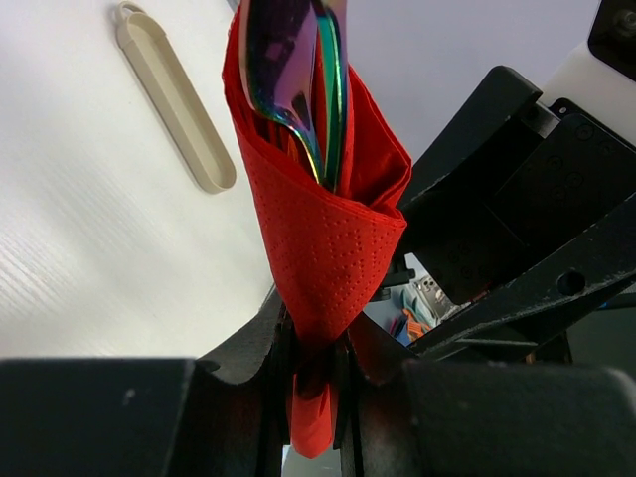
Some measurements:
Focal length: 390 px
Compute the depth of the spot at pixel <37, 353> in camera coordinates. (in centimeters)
Approximately 26.9 cm.

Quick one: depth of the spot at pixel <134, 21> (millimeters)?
Approximately 389 mm.

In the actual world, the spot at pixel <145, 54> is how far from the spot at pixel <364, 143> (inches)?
Approximately 15.6 in.

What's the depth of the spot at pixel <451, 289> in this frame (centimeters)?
Approximately 20.1 cm.

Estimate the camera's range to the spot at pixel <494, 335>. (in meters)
Approximately 0.159 m.

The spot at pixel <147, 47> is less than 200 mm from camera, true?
Nope.

